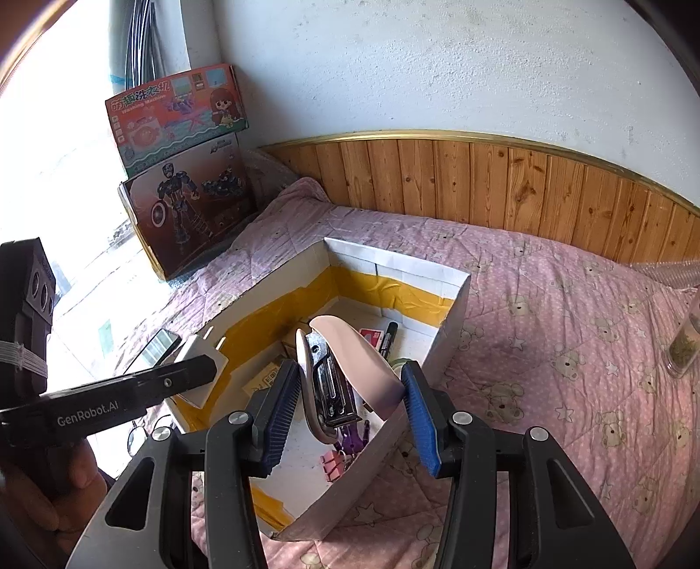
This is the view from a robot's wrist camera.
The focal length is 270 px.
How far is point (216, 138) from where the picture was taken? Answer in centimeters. 68.8 cm
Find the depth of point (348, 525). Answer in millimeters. 194 mm
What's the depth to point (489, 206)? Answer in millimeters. 555 mm
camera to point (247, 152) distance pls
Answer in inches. 31.3 in
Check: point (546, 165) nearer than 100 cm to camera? Yes
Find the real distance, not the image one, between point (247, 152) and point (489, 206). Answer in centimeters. 78.7 cm
